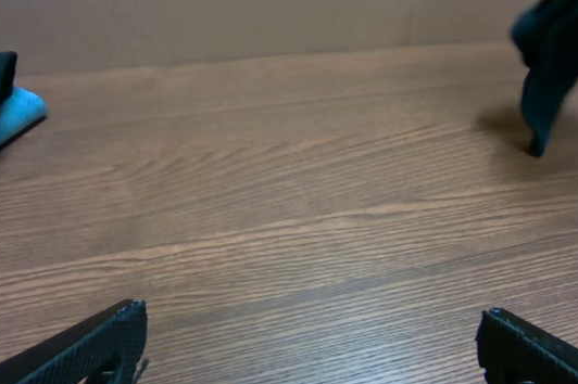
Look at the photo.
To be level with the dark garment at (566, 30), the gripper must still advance 292 mm.
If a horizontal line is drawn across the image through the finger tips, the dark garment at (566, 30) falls above it.
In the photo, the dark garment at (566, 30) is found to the right of the gripper.
